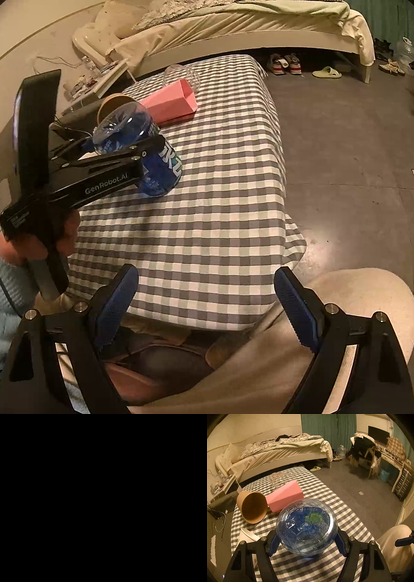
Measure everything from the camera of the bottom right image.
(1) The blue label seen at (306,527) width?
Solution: 5.2 cm
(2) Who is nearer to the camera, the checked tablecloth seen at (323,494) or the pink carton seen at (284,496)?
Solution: the pink carton
